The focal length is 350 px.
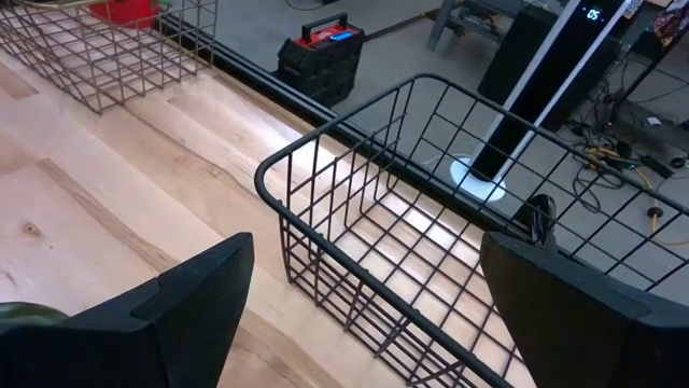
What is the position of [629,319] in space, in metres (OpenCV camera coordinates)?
(0.049, 0.022, 0.059)

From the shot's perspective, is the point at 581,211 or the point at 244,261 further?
the point at 581,211

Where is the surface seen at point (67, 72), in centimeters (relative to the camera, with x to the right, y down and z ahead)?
(-32.0, -13.8, 40.1)

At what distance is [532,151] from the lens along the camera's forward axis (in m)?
2.12

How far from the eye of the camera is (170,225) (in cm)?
29.5

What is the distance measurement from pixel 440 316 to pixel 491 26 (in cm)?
299.0

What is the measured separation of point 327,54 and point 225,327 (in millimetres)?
1672

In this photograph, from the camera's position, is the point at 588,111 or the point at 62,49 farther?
the point at 588,111

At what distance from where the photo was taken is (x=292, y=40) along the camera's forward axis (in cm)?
152.4

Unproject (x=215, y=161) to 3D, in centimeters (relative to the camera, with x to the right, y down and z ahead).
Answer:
(-13.0, -3.1, 35.7)

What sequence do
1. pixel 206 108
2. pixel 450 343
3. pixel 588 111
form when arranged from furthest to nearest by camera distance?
pixel 588 111, pixel 206 108, pixel 450 343

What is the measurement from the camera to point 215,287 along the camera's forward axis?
0.262 ft

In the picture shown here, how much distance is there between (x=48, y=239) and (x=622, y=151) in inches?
117.56

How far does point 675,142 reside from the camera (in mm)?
2365

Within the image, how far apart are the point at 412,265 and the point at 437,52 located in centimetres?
285.9

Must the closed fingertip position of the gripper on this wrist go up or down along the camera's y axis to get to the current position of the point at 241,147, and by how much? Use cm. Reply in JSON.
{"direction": "up", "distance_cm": 6.7}

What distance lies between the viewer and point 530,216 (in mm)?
366

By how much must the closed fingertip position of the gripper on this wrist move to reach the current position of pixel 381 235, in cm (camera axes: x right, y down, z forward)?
(2.6, 2.3, 22.2)

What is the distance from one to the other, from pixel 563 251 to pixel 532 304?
0.31 meters

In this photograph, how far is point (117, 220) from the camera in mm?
288

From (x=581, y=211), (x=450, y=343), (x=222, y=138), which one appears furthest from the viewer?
(x=581, y=211)

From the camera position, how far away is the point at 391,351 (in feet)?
0.86

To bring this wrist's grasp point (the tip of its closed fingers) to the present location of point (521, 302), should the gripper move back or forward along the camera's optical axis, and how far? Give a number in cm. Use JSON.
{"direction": "back", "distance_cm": 2.2}

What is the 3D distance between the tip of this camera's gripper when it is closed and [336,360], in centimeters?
17.4

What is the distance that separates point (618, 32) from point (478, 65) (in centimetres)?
93.6

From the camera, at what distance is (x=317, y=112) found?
427mm
